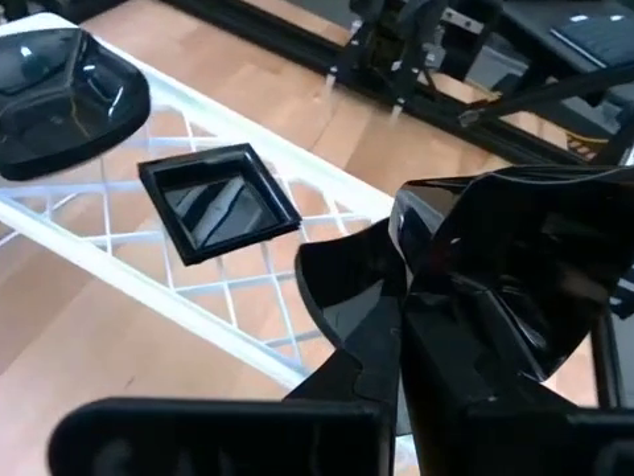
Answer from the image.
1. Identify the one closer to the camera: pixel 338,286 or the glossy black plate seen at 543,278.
The glossy black plate seen at 543,278
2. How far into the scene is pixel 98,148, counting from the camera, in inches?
8.6 inches
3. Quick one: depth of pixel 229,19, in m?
0.652 metres
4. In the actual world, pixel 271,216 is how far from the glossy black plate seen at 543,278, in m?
0.149 metres
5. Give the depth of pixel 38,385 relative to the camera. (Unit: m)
0.301 metres
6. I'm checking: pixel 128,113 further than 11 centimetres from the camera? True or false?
True
